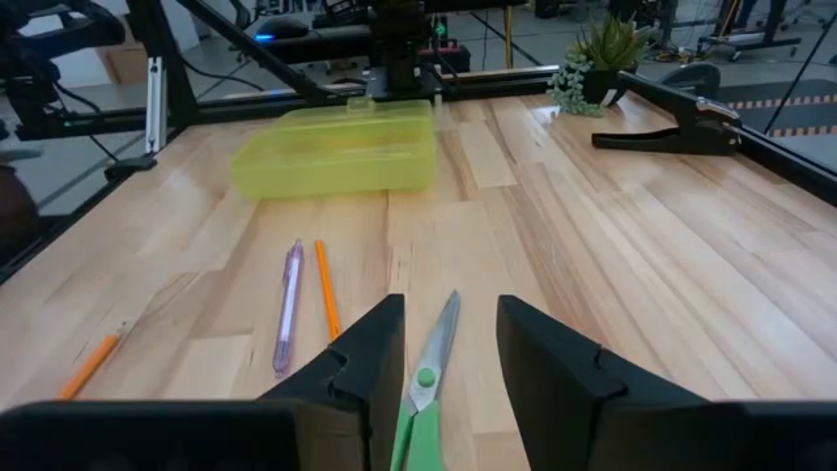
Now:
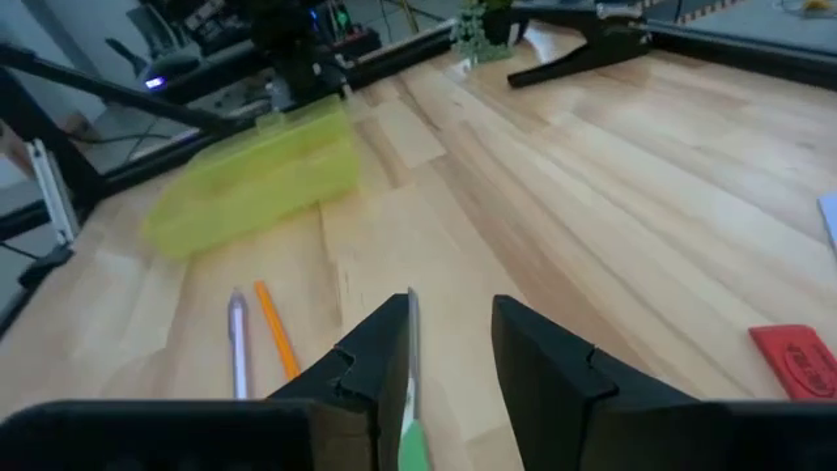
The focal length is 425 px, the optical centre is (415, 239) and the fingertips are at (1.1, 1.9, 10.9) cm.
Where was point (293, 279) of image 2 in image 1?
[350, 249]
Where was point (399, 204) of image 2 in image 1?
[462, 216]
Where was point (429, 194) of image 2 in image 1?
[492, 216]
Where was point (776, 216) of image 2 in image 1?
[812, 337]
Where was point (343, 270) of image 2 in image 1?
[397, 256]
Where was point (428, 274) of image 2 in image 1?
[475, 284]
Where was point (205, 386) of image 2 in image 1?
[254, 313]
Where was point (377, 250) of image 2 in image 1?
[432, 249]
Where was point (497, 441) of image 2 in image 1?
[504, 442]
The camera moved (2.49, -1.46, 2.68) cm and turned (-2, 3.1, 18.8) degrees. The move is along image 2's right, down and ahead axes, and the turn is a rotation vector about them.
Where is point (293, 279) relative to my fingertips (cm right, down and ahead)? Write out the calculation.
In image 1: (350, 249)
Lens distortion: small
Corrected for the turn = (350, 249) rotated by (2, -3.1, -18.8) degrees = (331, 259)
Shift in x = 331 - 293 = 38 px
Pixels from centre = 331 - 415 = -84 px
Depth = (focal length * move right - pixels from centre * move ahead) / shift = (425 * 2.49 - (-84) * 2.68) / 38 = (1058.25 - (-225.12)) / 38 = 1283.37 / 38 = 33.8 cm
Right of the camera = (x - centre x) * depth / focal length = (293 - 415) * 33.8 / 425 = -9.7 cm
Down from the camera = (y - centre y) * depth / focal length = (279 - 239) * 33.8 / 425 = 3.2 cm
From the fingertips = (right, down, depth) - fingertips = (-9.7, 3.2, 33.8) - (1.1, 1.9, 10.9) = (-10.8, 1.3, 22.9) cm
Would the fingertips close on that exact spot? no
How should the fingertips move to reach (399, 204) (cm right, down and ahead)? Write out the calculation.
In image 1: (462, 216)
Lens distortion: small
Corrected for the turn = (462, 216) rotated by (2, -3.1, -18.8) degrees = (427, 191)
Shift in x = 427 - 399 = 28 px
Pixels from centre = 427 - 415 = 12 px
Depth = (focal length * move right - pixels from centre * move ahead) / shift = (425 * 2.49 - 12 * 2.68) / 28 = (1058.25 - 32.16) / 28 = 1026.09 / 28 = 36.6 cm
Right of the camera = (x - centre x) * depth / focal length = (399 - 415) * 36.6 / 425 = -1.4 cm
Down from the camera = (y - centre y) * depth / focal length = (204 - 239) * 36.6 / 425 = -3.0 cm
From the fingertips = (right, down, depth) - fingertips = (-1.4, -3.0, 36.6) - (1.1, 1.9, 10.9) = (-2.5, -4.9, 25.7) cm
Would the fingertips close on that exact spot? no
